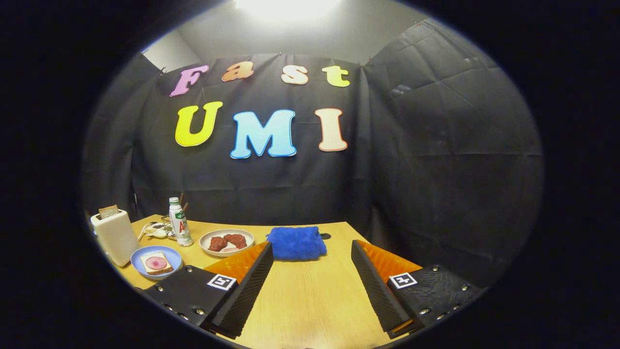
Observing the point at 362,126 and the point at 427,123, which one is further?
the point at 362,126

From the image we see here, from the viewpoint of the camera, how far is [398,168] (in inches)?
23.20

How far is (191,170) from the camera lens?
582 mm

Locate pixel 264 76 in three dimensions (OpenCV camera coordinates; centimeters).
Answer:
(-21.5, -51.2, 51.6)

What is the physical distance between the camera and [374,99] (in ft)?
1.885

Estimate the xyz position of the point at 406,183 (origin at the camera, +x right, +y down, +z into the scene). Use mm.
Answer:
(365, 15, 557)

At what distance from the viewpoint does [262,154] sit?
24.94 inches

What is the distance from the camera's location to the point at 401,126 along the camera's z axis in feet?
1.763

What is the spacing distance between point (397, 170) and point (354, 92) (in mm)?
451

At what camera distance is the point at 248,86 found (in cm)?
53.2

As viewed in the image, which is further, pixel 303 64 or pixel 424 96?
pixel 303 64

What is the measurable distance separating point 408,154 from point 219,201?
2.766ft

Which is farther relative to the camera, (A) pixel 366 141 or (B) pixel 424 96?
(A) pixel 366 141

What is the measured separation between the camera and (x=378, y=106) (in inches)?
22.39

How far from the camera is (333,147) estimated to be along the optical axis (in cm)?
64.4

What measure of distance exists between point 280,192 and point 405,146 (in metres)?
0.575

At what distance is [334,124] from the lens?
2.081ft

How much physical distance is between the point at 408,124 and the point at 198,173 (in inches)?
36.87

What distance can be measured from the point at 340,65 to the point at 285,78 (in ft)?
1.027

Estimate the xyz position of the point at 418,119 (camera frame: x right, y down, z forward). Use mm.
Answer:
(408, -277, 483)

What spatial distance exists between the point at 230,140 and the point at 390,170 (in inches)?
27.71
